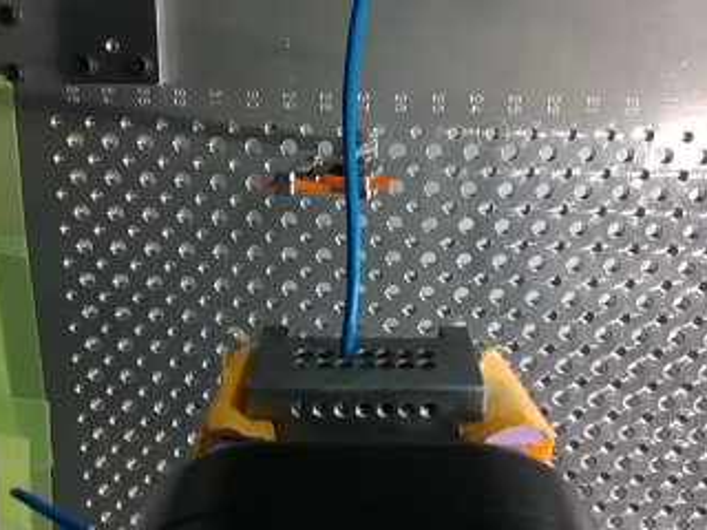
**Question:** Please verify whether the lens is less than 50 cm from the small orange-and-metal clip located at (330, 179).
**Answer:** yes

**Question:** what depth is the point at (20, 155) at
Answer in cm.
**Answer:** approximately 37.9 cm

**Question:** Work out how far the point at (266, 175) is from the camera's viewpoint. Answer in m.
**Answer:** approximately 0.372 m

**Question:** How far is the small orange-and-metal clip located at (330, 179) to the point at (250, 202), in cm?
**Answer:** approximately 17.0 cm

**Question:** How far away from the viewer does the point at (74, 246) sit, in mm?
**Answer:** approximately 389 mm

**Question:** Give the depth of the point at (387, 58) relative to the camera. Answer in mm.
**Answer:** approximately 353 mm

